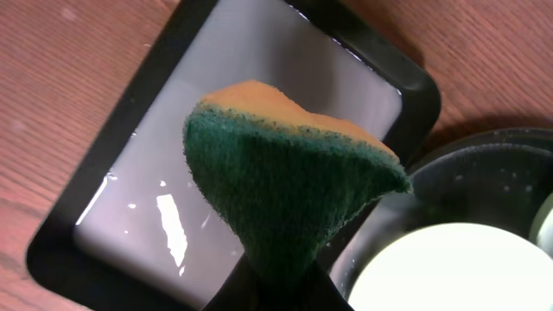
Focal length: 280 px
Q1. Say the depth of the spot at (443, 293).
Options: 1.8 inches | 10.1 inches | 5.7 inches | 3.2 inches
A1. 10.1 inches

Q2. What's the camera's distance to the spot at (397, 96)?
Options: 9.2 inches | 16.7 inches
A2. 9.2 inches

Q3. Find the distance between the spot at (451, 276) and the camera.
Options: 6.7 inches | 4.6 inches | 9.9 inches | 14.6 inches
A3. 9.9 inches

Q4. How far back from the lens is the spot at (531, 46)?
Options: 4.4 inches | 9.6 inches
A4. 9.6 inches

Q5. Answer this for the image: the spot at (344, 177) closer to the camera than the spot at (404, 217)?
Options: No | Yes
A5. Yes

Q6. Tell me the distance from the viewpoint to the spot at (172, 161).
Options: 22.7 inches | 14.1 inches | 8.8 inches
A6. 8.8 inches

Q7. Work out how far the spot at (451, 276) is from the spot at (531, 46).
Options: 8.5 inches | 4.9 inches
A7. 8.5 inches

